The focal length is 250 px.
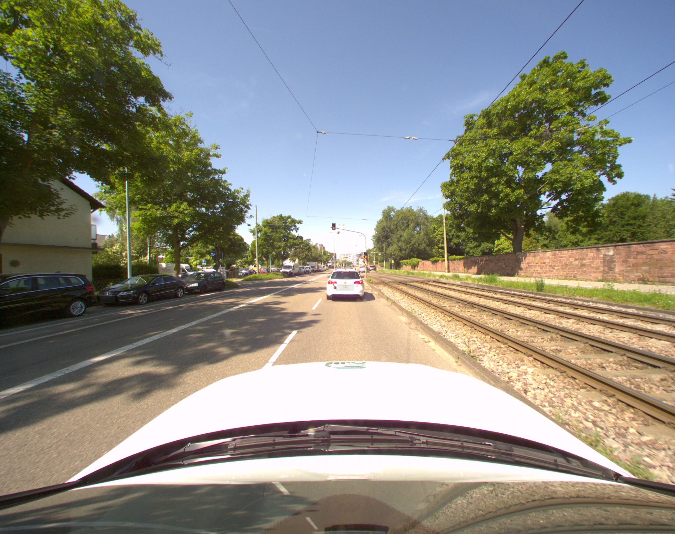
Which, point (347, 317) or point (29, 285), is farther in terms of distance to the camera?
point (29, 285)

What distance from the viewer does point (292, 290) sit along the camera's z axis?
16.2 meters

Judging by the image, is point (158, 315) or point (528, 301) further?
point (528, 301)

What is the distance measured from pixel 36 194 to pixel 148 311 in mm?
5739

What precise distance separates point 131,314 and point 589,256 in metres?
23.4

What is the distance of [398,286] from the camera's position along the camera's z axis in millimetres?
18473

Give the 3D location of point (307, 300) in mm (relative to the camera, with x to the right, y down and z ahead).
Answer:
(-1562, 1565, 11434)

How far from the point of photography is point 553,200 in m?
20.5

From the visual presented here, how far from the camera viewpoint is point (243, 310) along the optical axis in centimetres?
879

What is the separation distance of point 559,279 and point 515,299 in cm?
917

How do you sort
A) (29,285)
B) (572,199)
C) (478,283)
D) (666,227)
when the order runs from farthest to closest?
(666,227), (572,199), (478,283), (29,285)

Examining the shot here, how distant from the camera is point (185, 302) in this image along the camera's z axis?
12.4m

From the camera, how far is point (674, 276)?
1108 cm

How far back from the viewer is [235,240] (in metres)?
41.4

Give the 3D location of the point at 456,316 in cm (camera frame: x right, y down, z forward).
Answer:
(327, 144, 723)

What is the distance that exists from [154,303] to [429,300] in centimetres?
1372

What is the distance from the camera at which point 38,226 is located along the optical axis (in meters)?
16.2

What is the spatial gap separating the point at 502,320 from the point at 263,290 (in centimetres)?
1442

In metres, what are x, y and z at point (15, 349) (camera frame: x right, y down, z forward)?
(-6.62, 1.68, 5.13)

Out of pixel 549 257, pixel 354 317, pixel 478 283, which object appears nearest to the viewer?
pixel 354 317

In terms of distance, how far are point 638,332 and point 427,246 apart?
6807 centimetres

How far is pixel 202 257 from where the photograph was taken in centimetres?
3872

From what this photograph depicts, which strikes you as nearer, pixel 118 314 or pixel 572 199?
pixel 118 314
